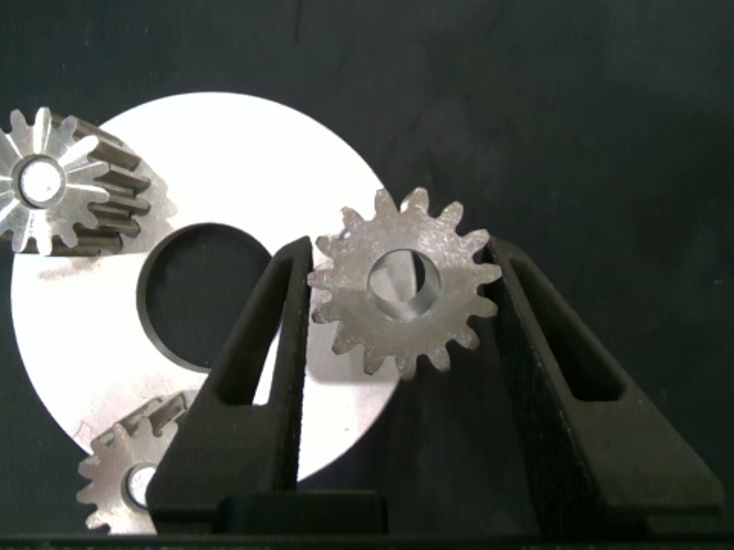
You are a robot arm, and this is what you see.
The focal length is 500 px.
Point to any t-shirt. I can't spot any t-shirt.
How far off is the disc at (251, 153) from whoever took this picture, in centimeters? 16.2 centimeters
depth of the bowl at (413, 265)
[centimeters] I can't tell, because I don't see any bowl.
